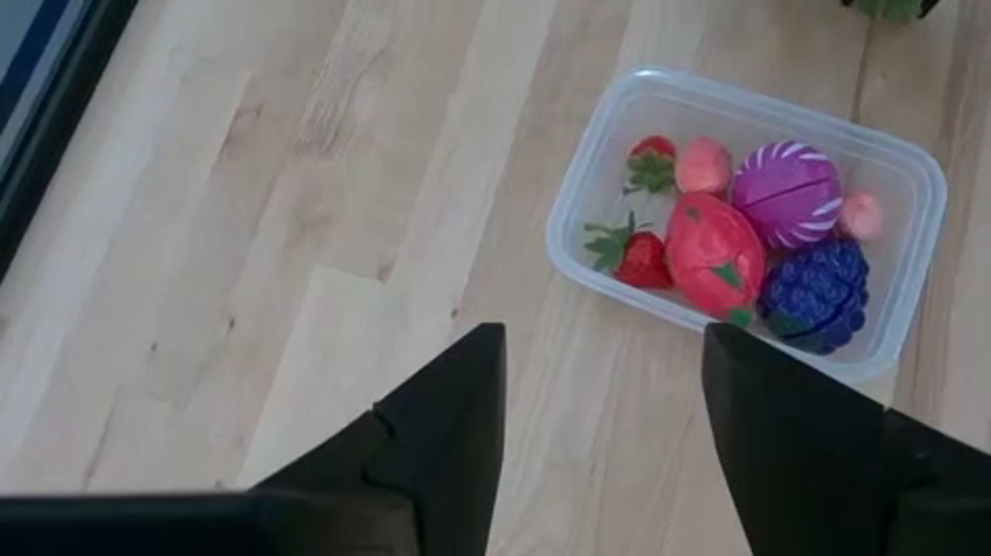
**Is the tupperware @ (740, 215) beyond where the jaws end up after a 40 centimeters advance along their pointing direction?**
No

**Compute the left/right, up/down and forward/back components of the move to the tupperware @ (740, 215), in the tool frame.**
Right by 8.3 centimeters / down by 4.6 centimeters / forward by 22.0 centimeters

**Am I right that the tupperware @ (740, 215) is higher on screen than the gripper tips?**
Yes

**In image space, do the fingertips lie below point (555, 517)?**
No

